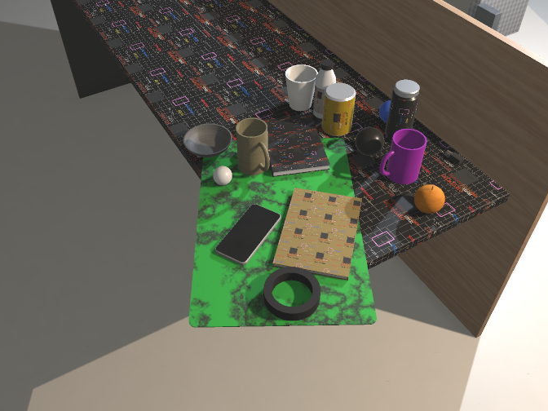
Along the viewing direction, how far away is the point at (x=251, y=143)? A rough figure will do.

122 centimetres

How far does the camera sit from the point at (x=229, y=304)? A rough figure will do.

104 centimetres

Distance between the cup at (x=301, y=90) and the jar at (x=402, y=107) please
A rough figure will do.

26 centimetres

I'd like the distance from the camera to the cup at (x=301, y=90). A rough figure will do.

140 centimetres

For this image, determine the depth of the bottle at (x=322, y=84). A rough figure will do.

136 centimetres

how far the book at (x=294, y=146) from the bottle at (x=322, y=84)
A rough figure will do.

17 centimetres

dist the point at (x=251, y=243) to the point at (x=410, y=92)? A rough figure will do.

50 centimetres

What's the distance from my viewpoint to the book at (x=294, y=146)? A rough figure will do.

133 centimetres

